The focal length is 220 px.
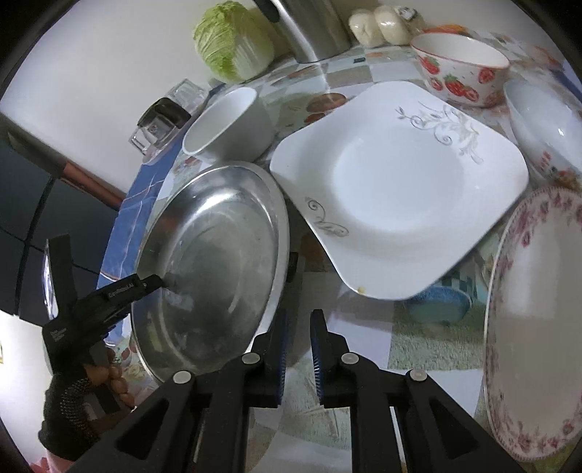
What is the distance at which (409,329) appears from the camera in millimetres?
118

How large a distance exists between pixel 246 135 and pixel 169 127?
15.08 inches

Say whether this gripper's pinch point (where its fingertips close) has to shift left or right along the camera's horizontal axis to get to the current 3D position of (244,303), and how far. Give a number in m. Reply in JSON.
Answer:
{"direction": "left", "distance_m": 0.042}

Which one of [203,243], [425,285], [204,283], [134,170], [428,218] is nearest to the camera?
[425,285]

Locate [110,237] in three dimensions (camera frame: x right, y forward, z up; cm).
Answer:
(-50.2, 45.4, 5.1)

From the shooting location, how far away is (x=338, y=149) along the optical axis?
17.9 centimetres

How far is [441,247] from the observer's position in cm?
10.7

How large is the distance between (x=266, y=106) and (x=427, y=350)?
14.04 inches

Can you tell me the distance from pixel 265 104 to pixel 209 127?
100mm

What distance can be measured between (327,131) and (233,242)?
13.7 centimetres

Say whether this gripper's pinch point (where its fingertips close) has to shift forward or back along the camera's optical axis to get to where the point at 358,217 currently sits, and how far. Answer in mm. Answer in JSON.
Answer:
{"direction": "forward", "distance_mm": 24}

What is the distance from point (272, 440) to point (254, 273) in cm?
13.7

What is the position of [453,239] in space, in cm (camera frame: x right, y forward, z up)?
(9.2, 10.5, 1.0)

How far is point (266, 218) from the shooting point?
0.192 metres

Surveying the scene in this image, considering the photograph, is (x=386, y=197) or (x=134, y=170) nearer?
(x=386, y=197)

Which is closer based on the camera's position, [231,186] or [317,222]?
[317,222]

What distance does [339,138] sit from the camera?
17.8 cm

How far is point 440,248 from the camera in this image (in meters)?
0.108

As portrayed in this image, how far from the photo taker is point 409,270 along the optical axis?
0.109 metres

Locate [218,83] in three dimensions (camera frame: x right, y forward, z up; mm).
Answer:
(-223, 482, 505)

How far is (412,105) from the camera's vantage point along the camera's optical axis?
14.8 centimetres

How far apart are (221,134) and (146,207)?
0.280 m

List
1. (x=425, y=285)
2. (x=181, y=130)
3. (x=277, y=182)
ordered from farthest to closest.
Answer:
(x=181, y=130)
(x=277, y=182)
(x=425, y=285)

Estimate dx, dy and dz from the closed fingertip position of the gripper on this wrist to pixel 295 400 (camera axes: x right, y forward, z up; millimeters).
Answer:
(-1, 3, -64)

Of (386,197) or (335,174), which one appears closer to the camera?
(386,197)

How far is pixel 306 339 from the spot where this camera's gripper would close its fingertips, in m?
0.028

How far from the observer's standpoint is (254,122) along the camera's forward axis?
0.662ft
